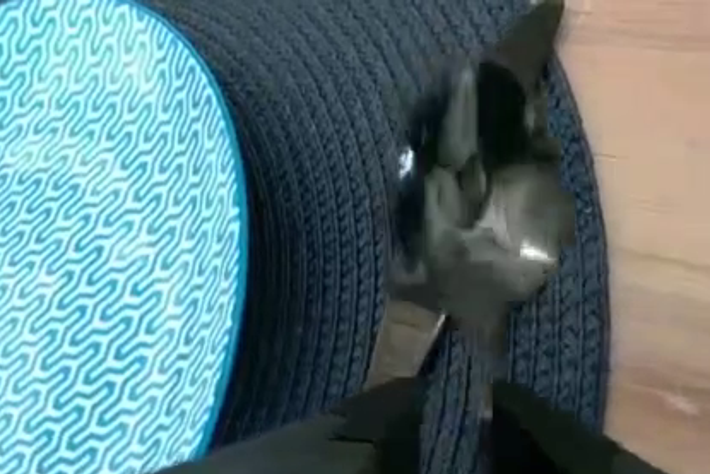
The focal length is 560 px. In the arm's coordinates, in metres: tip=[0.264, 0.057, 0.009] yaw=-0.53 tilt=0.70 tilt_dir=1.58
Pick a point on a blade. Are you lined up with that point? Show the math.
Blade: pixel (522, 52)
Going straight down, the gripper lands at: (482, 409)
Offset right in the picture ≈ 0.012 m
Offset up in the picture ≈ 0.084 m
Picture right, in the arm's axes = (cos(yaw), sin(yaw)) = (cos(-0.53), sin(-0.53)) = (0.863, -0.506)
Picture up, in the arm's axes = (-sin(yaw), cos(yaw)) = (0.506, 0.863)
Move = offset right · picture right + offset up · picture up = 0.012 · (0.863, -0.506) + 0.084 · (0.506, 0.863) = (0.053, 0.066) m
Target = tip + move = (0.264, 0.057) + (0.053, 0.066) = (0.317, 0.123) m
Length of the move = √(0.053² + 0.066²) = 0.085 m
Lined up (within 0.02 m)? 0.085 ≥ 0.02, so no
